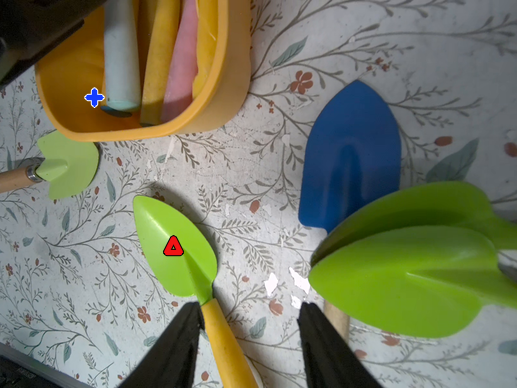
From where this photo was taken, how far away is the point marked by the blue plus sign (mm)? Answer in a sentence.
The photo places the point marked by the blue plus sign at a depth of 192 millimetres.
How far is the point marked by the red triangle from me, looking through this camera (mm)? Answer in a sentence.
The z-distance from the camera to the point marked by the red triangle is 210 millimetres.
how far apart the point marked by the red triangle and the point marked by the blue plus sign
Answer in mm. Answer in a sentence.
From the point marked by the red triangle to the point marked by the blue plus sign it is 145 millimetres.
